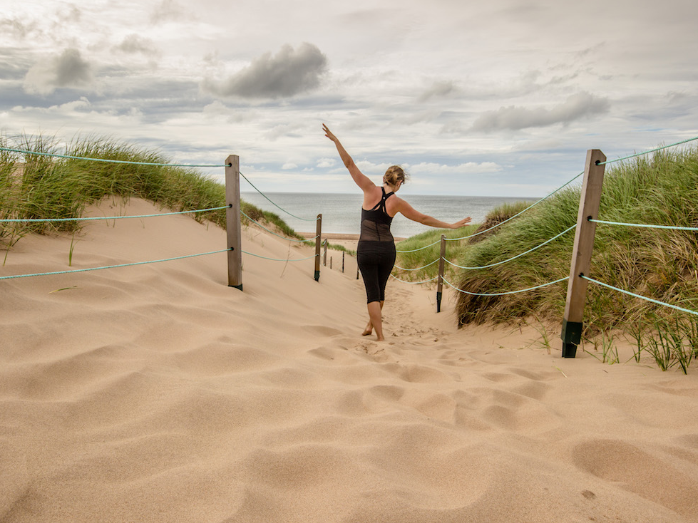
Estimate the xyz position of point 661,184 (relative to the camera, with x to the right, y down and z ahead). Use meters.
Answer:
(3.46, -0.85, 5.10)

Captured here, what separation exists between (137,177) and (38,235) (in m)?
2.49

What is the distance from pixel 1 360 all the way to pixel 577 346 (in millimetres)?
4138

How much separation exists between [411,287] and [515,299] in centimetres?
609

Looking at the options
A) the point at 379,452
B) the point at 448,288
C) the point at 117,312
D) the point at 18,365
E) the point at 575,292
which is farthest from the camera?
the point at 448,288

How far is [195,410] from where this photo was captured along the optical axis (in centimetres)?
218

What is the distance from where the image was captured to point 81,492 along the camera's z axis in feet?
5.13

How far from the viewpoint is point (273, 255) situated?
28.3ft

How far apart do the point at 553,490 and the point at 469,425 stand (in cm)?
63

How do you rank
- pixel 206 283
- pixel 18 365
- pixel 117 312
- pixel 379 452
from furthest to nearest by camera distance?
pixel 206 283, pixel 117 312, pixel 18 365, pixel 379 452

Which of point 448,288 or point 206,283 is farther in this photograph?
point 448,288

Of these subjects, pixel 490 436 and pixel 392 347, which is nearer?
pixel 490 436

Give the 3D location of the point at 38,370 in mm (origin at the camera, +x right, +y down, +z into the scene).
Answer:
(-1614, 569, 2327)

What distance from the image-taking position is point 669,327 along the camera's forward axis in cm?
328

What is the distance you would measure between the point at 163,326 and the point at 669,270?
420cm

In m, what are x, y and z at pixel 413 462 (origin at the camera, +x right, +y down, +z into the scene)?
(0.27, 0.84, 1.91)

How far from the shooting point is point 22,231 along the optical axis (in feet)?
13.3

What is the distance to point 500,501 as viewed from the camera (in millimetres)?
1642

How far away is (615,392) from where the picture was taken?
272 centimetres

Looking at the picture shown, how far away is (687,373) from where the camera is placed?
113 inches

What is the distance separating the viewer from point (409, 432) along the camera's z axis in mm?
2109

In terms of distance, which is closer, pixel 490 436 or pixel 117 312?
pixel 490 436

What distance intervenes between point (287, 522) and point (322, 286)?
710 cm
